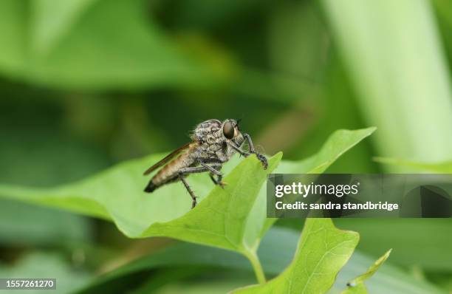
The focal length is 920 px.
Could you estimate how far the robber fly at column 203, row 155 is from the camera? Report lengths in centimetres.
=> ~12.7 cm
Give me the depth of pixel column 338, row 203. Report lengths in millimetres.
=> ~120 mm
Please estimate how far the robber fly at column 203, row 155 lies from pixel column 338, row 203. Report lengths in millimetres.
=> ~20 mm
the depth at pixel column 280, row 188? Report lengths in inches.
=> ~4.5 in
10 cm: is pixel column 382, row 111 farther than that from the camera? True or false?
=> true
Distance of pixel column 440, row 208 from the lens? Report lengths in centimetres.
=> ~12.6 cm
